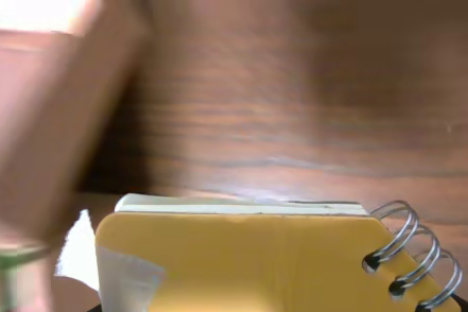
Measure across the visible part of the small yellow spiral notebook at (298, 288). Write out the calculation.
Physical size ≈ 7.1 cm
Opposite edges: (99, 288), (440, 288)
Size in pixels = 440 - 99 = 341 px
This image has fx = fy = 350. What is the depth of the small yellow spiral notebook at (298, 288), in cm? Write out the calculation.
Distance from the camera = focal length · physical size / size in pixels = 350 · 7.1 / 341 = 7.3 cm
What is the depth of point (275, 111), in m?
0.210
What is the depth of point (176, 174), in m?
0.229
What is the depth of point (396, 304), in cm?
7.1
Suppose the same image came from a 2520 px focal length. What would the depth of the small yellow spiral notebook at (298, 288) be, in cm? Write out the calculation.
Distance from the camera = focal length · physical size / size in pixels = 2520 · 7.1 / 341 = 52.5 cm
